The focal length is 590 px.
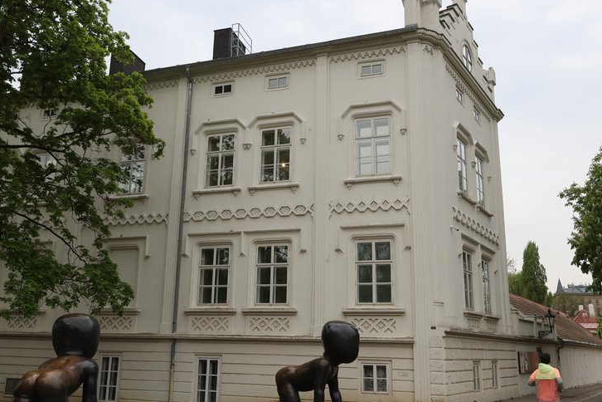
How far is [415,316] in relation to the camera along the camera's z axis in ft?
50.5

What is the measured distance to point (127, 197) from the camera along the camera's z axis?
759 inches

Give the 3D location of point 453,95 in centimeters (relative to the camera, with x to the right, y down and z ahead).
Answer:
(483, -335, 1899)

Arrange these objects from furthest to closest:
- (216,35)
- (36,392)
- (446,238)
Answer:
1. (216,35)
2. (446,238)
3. (36,392)

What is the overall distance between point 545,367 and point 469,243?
924cm

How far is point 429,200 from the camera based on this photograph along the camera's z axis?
16.2m

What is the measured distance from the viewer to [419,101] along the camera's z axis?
1707 centimetres

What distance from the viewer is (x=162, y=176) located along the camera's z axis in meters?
19.2

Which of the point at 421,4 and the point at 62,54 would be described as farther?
the point at 421,4

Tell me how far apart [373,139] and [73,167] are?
27.3ft

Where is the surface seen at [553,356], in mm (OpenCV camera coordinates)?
(11136, 6863, 26167)

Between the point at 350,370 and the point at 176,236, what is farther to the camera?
the point at 176,236

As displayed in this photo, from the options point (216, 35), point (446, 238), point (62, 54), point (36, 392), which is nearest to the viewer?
point (36, 392)

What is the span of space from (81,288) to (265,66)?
908cm

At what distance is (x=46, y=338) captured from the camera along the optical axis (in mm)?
18744

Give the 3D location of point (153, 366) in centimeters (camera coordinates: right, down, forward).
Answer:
(-433, 487, 1725)

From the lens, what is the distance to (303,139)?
705 inches

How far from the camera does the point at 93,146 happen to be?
65.7 feet

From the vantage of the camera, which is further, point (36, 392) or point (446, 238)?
point (446, 238)

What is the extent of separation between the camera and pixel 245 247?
17.6 m

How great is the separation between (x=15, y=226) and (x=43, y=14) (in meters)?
5.04

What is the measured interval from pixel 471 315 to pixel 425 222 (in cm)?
351

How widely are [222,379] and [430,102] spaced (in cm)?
989
